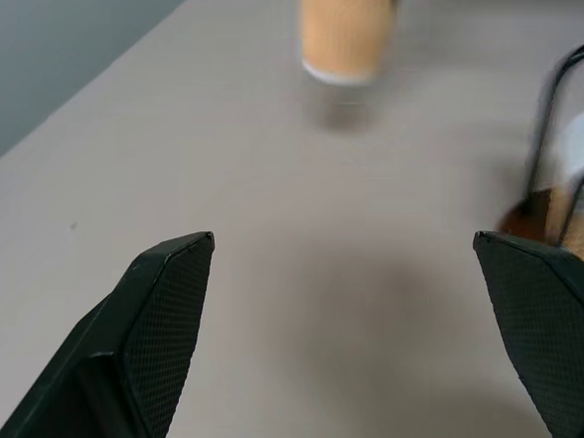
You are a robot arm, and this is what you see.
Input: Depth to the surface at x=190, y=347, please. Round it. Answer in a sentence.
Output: The distance between the lens and the surface at x=190, y=347 is 9cm.
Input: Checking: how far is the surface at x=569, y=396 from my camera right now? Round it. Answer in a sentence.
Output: The camera is separated from the surface at x=569, y=396 by 7cm.
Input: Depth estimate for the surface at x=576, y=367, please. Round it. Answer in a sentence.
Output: The estimated depth of the surface at x=576, y=367 from the camera is 6cm.
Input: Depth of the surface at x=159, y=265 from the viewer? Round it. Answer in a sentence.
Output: Relative to the camera, the surface at x=159, y=265 sits at a depth of 8cm.
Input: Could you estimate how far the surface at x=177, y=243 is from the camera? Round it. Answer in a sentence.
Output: The surface at x=177, y=243 sits 9cm from the camera.
